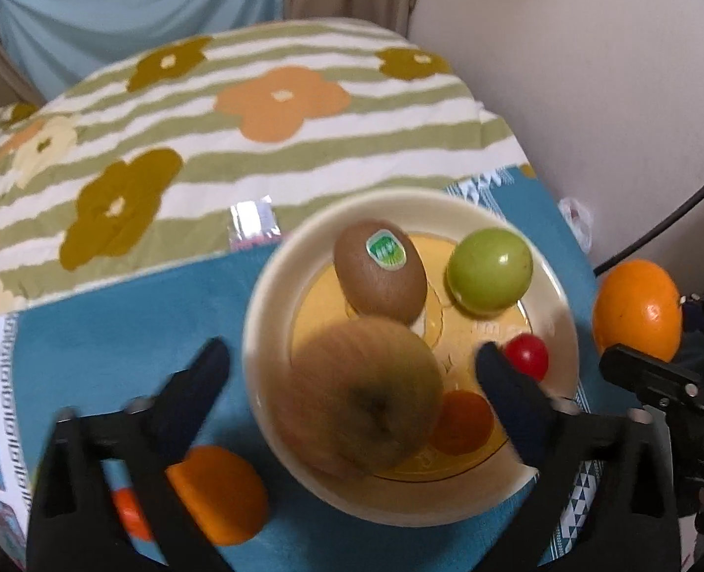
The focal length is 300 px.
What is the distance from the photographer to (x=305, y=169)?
480 millimetres

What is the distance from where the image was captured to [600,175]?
0.509 m

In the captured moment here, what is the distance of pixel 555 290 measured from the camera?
17.1 cm

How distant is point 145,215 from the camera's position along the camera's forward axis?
0.395 m

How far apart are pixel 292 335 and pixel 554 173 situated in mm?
815

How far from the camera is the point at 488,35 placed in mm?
608

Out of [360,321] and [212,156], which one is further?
[212,156]

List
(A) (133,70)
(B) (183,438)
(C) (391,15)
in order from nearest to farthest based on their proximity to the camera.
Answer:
(B) (183,438), (A) (133,70), (C) (391,15)

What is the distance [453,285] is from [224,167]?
44.8 cm

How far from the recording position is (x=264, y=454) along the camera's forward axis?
0.487ft

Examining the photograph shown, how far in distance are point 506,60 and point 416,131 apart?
1.558 ft

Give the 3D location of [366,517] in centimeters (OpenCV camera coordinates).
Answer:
(0.6, 10.9, 11.1)

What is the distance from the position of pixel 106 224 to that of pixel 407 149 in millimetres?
564

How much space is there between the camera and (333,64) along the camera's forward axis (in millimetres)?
610

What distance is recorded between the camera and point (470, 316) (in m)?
0.189

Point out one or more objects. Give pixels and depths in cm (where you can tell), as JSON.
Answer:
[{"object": "kiwi", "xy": [380, 270], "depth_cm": 15.4}, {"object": "green fruit", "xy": [488, 270], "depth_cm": 15.3}, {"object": "cherry tomato", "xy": [526, 356], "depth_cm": 15.4}, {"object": "mandarin", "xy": [218, 492], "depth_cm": 10.2}, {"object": "russet apple", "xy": [360, 398], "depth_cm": 10.5}, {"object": "smaller orange fruit", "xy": [128, 512]}]

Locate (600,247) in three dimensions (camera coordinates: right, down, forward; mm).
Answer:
(631, -79, 577)

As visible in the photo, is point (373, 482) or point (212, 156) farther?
point (212, 156)
